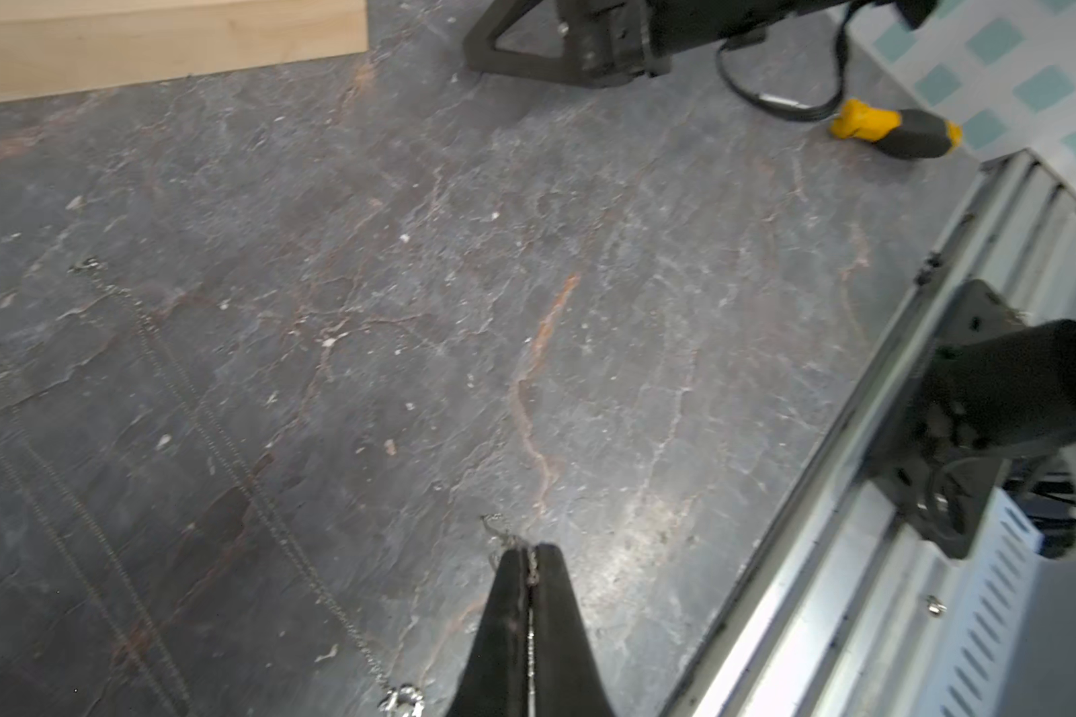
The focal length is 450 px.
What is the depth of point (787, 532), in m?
0.243
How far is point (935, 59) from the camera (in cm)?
43.9
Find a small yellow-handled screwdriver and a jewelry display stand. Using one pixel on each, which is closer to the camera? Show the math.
Small yellow-handled screwdriver: pixel (913, 135), depth: about 36.0 cm
Jewelry display stand: pixel (3, 14), depth: about 18.6 cm
Comparison: 18.6 < 36.0
Answer: jewelry display stand
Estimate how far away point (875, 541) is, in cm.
25.5
